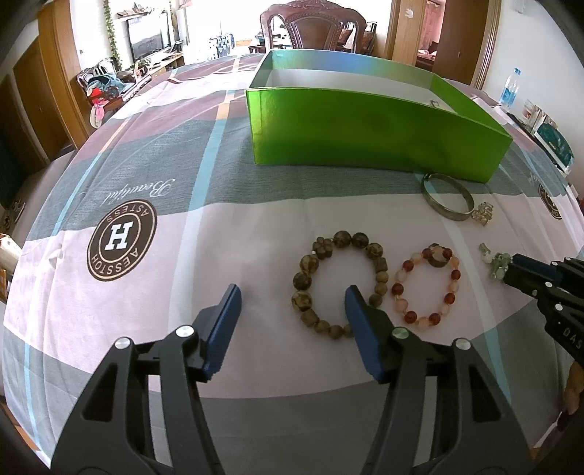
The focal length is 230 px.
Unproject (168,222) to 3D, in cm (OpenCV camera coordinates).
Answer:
(-9.7, -0.7, 15.7)

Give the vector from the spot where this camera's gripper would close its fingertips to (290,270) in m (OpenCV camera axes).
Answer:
(-0.001, -0.011, 0.006)

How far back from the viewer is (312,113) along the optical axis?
0.15 metres

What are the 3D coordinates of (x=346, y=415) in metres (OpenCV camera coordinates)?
(0.028, 0.096, 0.085)

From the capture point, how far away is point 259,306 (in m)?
0.12

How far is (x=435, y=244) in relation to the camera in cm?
14.3

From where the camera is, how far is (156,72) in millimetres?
2410

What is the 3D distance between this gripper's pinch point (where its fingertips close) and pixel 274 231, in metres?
0.04

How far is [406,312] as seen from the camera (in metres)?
0.12

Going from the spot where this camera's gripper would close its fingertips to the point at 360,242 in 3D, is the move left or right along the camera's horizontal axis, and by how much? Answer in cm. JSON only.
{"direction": "right", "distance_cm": 4.5}

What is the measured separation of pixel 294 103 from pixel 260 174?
0.07m

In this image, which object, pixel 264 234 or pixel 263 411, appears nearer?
pixel 263 411

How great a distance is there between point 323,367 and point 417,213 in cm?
13.8

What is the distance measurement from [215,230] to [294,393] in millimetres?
116

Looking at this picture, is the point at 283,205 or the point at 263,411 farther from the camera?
the point at 283,205

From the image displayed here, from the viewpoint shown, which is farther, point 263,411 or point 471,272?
point 471,272

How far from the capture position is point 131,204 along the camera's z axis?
170 millimetres

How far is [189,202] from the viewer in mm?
169

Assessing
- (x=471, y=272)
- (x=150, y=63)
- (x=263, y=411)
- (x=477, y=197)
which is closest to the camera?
(x=263, y=411)

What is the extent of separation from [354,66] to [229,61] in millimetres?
399

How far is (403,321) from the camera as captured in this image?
0.12m

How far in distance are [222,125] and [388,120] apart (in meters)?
0.19

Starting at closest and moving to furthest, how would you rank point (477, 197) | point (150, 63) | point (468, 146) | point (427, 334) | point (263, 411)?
1. point (263, 411)
2. point (427, 334)
3. point (468, 146)
4. point (477, 197)
5. point (150, 63)

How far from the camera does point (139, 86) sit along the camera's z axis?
2035 millimetres

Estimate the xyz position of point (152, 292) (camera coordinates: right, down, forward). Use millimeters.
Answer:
(-93, 40, 124)

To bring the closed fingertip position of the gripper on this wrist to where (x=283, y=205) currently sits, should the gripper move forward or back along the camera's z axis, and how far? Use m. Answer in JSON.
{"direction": "forward", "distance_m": 0.036}

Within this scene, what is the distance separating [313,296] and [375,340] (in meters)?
0.06
